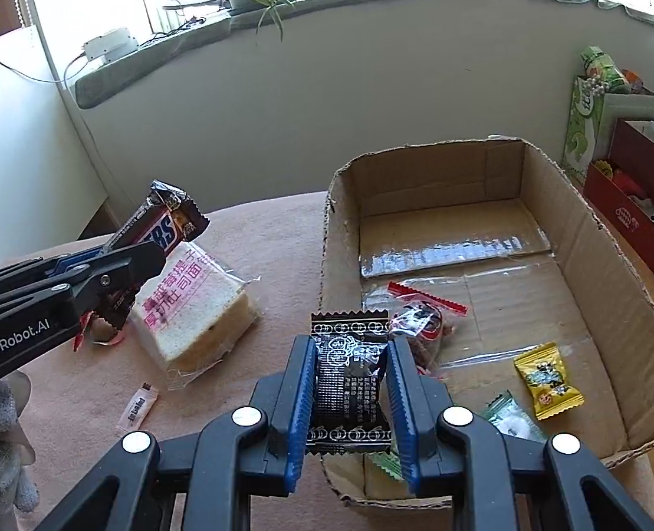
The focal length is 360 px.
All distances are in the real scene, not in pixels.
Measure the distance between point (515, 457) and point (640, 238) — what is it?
0.698 metres

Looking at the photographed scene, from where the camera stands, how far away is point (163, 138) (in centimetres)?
71.8

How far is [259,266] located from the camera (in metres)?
0.314

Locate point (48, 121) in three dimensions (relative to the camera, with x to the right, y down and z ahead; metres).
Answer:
(-0.643, -0.321, 0.600)

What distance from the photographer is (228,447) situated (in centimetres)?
6.9

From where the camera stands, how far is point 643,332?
0.440ft

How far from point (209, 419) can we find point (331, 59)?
641 mm

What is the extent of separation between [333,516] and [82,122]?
91.7cm

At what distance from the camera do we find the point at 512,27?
54.3 cm

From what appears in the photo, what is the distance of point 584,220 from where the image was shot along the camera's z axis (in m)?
0.193

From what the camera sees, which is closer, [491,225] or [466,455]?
[466,455]

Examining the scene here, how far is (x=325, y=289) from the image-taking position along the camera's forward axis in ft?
0.642

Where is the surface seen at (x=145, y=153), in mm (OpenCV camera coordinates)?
(-423, -255, 741)

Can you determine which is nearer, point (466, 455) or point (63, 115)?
point (466, 455)

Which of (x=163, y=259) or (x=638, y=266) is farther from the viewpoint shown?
(x=638, y=266)

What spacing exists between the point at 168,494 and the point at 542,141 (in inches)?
36.31

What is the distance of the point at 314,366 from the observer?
0.366 ft

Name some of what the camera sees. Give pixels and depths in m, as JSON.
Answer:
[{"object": "box", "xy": [634, 289], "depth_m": 0.143}, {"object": "pink stick sachet", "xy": [141, 405], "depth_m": 0.229}, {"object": "worktop", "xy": [285, 236], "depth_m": 0.335}, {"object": "flat black sachet", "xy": [349, 373], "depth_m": 0.114}]
